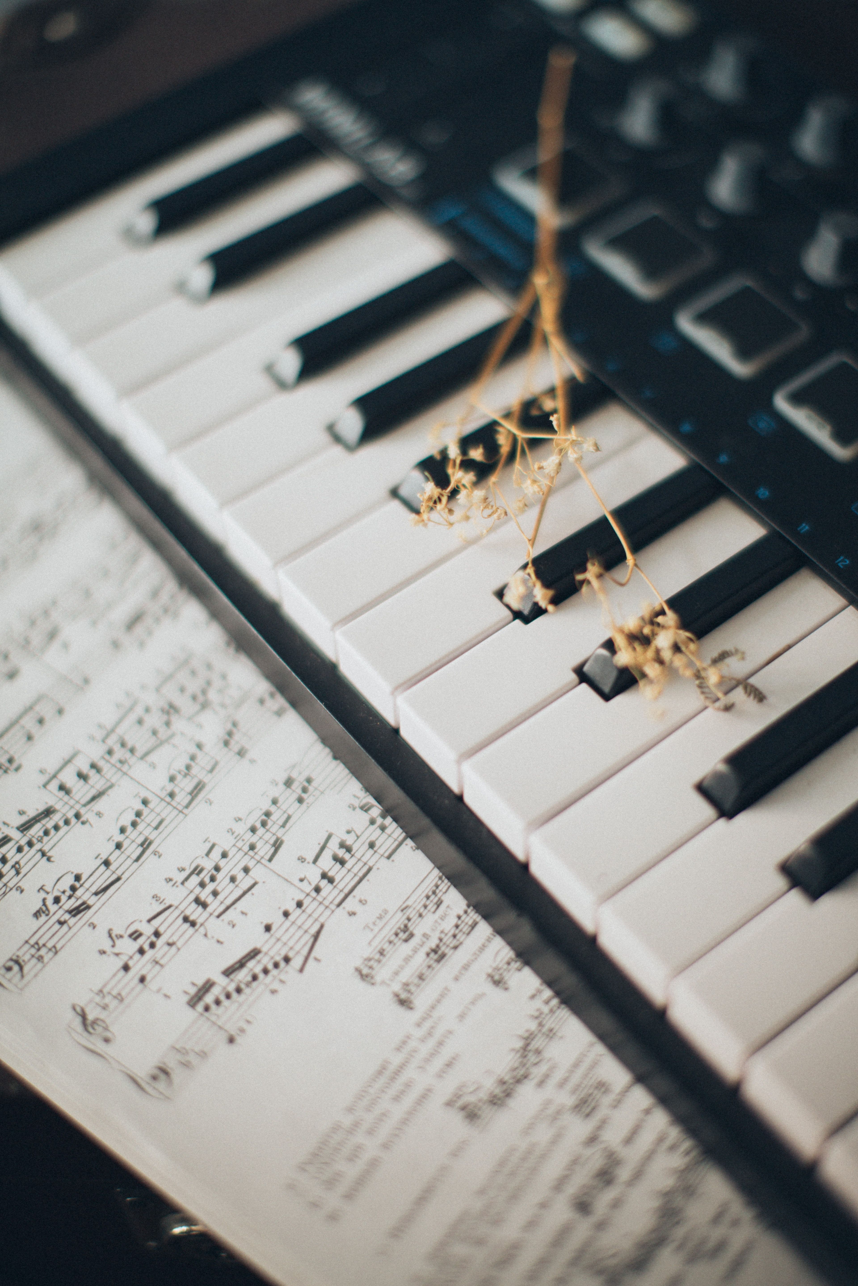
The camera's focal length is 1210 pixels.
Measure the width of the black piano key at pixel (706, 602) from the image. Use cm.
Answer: 0.9 cm
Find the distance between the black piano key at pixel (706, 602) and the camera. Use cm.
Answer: 22.0 cm
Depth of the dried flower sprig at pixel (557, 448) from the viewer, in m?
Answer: 0.218 m
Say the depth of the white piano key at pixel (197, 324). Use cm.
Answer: 26.7 cm
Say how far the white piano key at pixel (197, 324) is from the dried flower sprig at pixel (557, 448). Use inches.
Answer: 3.8 in
